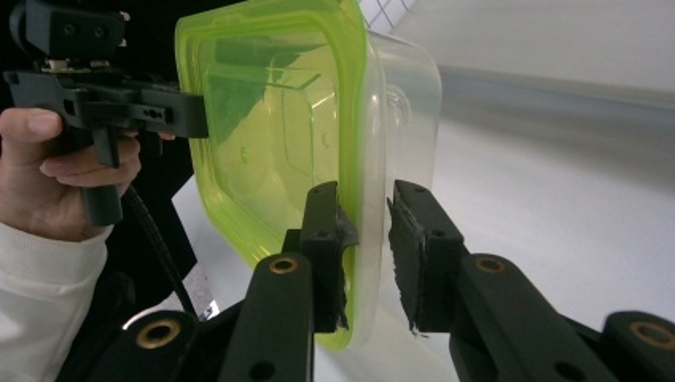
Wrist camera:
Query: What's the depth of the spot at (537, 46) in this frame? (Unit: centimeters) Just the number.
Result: 24.3
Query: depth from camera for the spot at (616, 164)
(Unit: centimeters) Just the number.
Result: 18.9
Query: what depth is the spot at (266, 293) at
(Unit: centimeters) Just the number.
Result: 6.0
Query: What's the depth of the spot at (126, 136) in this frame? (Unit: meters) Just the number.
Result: 0.235
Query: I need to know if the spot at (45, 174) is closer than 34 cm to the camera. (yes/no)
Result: Yes.
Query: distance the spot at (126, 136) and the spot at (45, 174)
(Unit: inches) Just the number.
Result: 2.1
